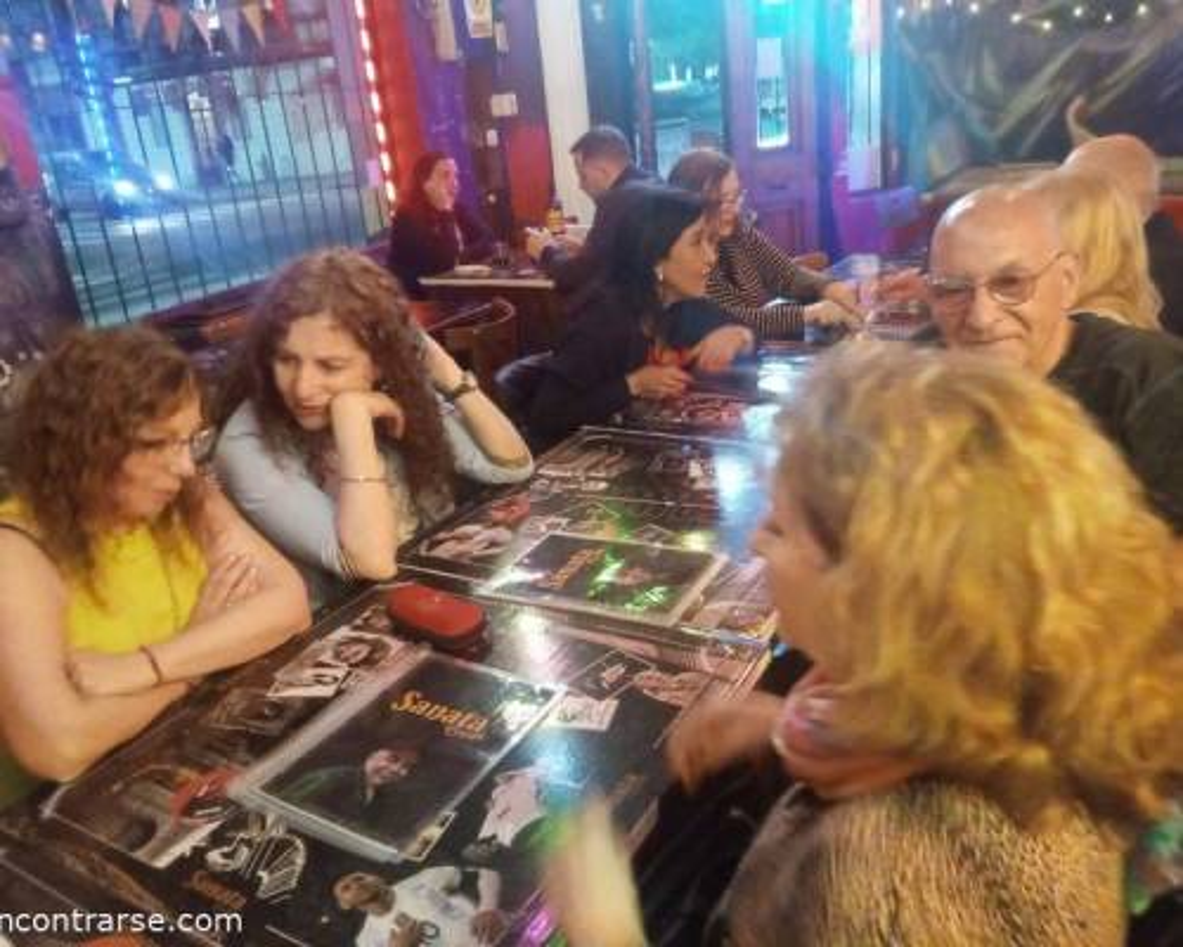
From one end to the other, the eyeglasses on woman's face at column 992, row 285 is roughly 0.6 feet.
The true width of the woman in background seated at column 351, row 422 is 1.5 feet.
